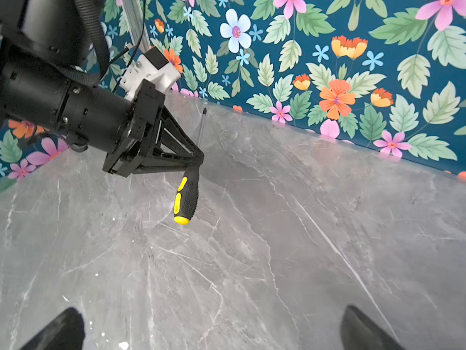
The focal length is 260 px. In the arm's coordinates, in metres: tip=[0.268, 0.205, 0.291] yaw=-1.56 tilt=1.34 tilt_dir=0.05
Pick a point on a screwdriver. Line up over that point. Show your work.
Screwdriver: pixel (185, 201)
Going straight down, the gripper lands: below the image
Offset right in the image ≈ -0.036 m
Offset up in the image ≈ 0.150 m
Image right, in the arm's axes = (cos(yaw), sin(yaw)) = (cos(-1.56), sin(-1.56)) = (0.011, -1.000)
Image up, in the arm's axes = (-sin(yaw), cos(yaw)) = (1.000, 0.011)
Move = offset right × image right + offset up × image up = -0.036 × (0.011, -1.000) + 0.150 × (1.000, 0.011) = (0.150, 0.038) m
Target = tip + move = (0.268, 0.205) + (0.150, 0.038) = (0.418, 0.243) m
Length of the move = √(0.150² + 0.038²) = 0.155 m
Already lined up (within 0.02 m)? 0.155 ≥ 0.02, so no
